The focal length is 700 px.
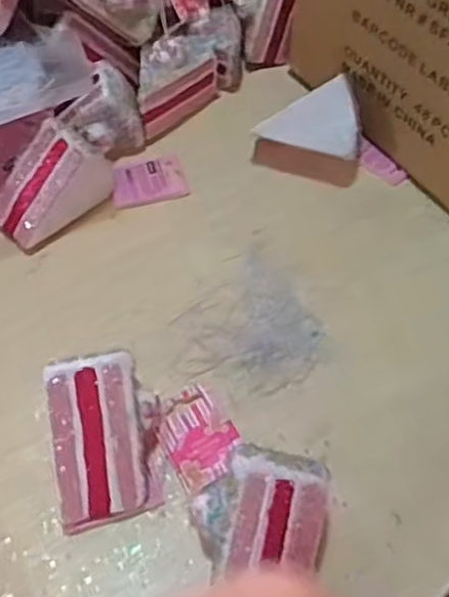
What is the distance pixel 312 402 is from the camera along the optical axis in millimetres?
472

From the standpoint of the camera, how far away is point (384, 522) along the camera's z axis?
0.434m

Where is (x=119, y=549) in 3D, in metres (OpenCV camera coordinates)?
(-0.058, 0.138, 0.420)

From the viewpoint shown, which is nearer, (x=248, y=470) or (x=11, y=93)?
(x=248, y=470)

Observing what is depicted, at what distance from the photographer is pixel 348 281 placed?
53.0 cm

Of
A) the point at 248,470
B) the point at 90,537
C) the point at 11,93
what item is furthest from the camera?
the point at 11,93

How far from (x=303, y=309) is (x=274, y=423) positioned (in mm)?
93

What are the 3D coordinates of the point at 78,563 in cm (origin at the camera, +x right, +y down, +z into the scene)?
(-8.0, 14.4, 41.6)

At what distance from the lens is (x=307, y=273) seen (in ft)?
1.739

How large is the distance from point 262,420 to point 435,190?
0.246m

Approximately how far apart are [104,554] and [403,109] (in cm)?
38.3

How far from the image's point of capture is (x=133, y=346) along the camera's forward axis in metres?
0.494

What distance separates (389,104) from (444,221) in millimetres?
107

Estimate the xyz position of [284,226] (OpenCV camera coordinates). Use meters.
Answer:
(0.047, -0.057, 0.545)

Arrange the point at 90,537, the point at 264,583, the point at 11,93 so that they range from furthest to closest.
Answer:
the point at 11,93 > the point at 90,537 > the point at 264,583

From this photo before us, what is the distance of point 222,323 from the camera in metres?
0.505

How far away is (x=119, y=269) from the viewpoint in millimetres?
526

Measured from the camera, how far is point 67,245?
20.88 inches

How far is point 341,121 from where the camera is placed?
0.544m

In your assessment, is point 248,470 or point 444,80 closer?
point 248,470

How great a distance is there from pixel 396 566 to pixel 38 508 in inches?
8.14

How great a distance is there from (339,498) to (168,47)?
0.374 meters

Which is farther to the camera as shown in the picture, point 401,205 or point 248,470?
point 401,205
